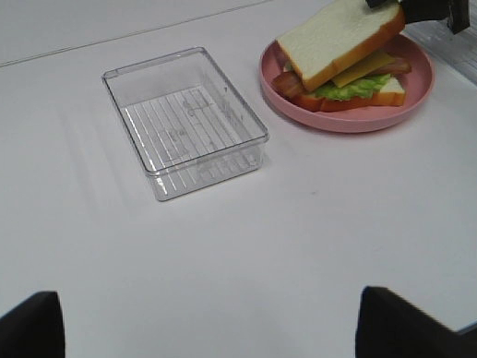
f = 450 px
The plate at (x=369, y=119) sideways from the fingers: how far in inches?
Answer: 7.2 in right
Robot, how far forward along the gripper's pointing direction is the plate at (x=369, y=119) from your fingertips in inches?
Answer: approx. 15.6 in
